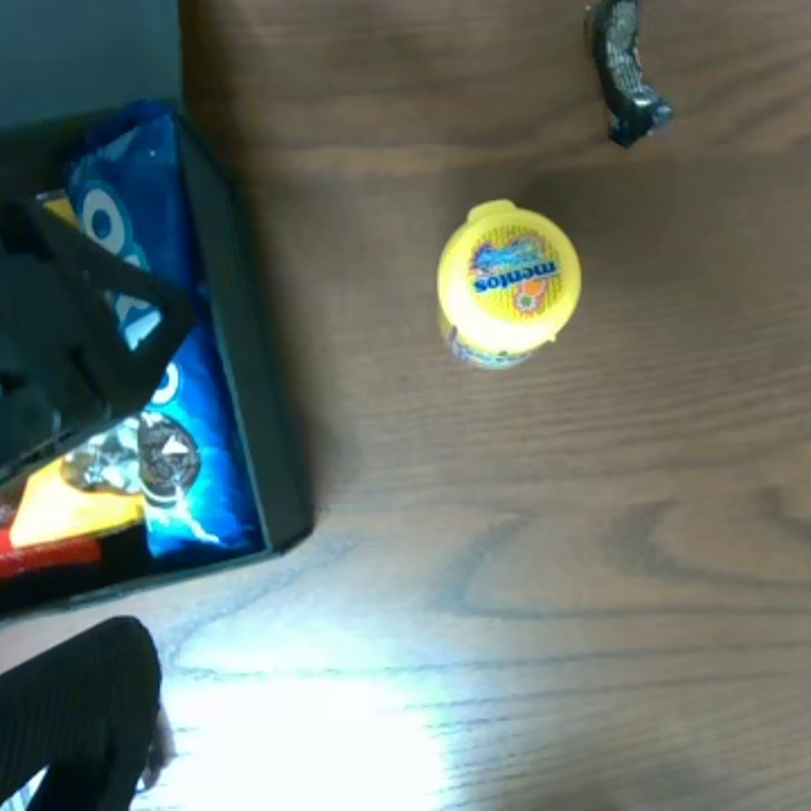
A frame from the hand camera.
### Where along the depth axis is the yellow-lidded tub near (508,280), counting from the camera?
roughly 0.28 m

